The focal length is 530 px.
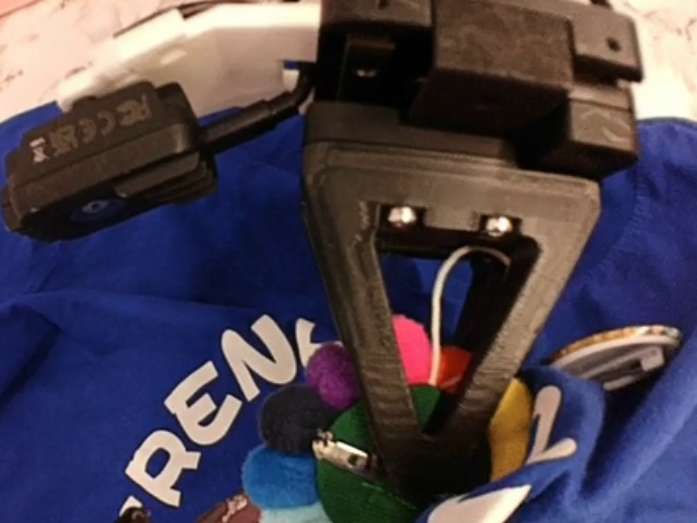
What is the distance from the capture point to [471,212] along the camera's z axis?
10.7cm

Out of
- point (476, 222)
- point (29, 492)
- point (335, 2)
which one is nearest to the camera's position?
point (335, 2)

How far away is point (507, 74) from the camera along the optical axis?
0.284 ft

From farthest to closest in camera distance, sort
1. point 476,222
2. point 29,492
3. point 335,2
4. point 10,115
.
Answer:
point 10,115 > point 29,492 > point 476,222 > point 335,2

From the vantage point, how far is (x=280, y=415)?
119 millimetres

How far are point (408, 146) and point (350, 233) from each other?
2.1cm

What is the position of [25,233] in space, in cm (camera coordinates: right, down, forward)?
(-7.9, -0.7, 11.5)

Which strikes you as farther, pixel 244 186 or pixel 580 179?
pixel 244 186

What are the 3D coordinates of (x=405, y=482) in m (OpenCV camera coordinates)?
(0.013, 0.049, 0.113)

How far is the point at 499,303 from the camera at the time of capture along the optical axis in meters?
0.119

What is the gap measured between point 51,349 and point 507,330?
0.204 metres

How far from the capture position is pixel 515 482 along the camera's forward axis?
0.285 feet

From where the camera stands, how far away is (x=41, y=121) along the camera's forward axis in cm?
27.6

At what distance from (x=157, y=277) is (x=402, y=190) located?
0.524 feet

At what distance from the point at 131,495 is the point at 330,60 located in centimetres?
18.8

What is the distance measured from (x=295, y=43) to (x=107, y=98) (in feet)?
0.146

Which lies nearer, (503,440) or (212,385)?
(503,440)

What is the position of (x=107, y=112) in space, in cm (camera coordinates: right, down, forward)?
(-5.4, -3.4, 10.8)

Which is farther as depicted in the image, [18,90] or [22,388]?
[18,90]

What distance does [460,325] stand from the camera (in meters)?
0.137

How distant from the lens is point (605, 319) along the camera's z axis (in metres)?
0.200

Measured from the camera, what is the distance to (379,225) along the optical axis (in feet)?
0.357

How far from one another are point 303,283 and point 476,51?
0.152m
